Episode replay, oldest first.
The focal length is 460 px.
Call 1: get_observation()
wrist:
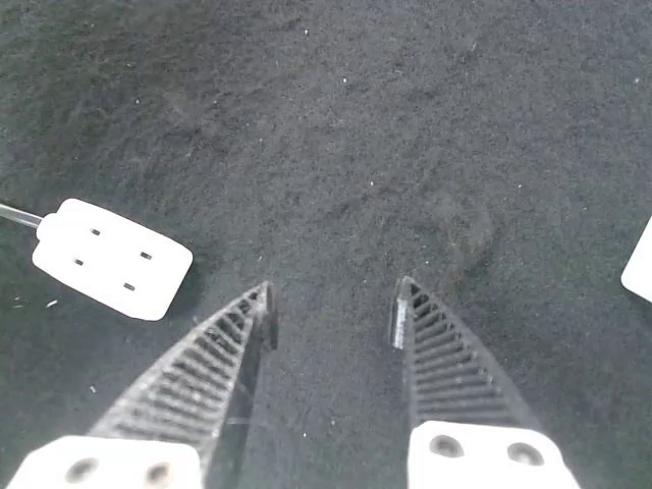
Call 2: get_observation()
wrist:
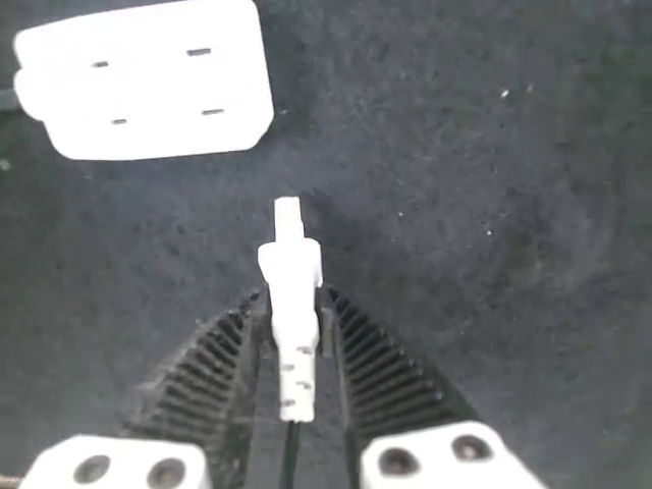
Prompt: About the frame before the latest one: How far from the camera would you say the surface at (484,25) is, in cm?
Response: Seen from the camera, the surface at (484,25) lies at a depth of 19.6 centimetres.

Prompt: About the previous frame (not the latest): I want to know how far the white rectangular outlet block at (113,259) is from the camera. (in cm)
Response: Along the camera's viewing axis, the white rectangular outlet block at (113,259) is 16.4 centimetres out.

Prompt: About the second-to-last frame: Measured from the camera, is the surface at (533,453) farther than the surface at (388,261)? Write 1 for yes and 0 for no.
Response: 0

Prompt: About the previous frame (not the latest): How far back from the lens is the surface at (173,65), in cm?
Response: In camera coordinates, the surface at (173,65) has a depth of 19.6 centimetres.

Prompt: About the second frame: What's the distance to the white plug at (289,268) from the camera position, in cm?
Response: The camera depth at the white plug at (289,268) is 11.7 centimetres.

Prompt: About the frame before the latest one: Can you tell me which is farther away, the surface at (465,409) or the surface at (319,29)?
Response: Measured from the camera, the farther of the surface at (465,409) and the surface at (319,29) is the surface at (319,29).

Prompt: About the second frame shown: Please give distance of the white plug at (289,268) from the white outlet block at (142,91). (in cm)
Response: Measured in 3D, the distance from the white plug at (289,268) to the white outlet block at (142,91) is 5.3 centimetres.

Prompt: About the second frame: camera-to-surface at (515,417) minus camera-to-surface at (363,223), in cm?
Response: The surface at (515,417) is farther from the camera than the surface at (363,223) by 3.4 centimetres.

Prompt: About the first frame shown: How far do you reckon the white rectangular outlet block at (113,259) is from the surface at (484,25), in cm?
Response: The direct distance between the white rectangular outlet block at (113,259) and the surface at (484,25) works out to 17.5 centimetres.

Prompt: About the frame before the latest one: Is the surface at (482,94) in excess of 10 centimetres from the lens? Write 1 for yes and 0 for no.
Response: 1

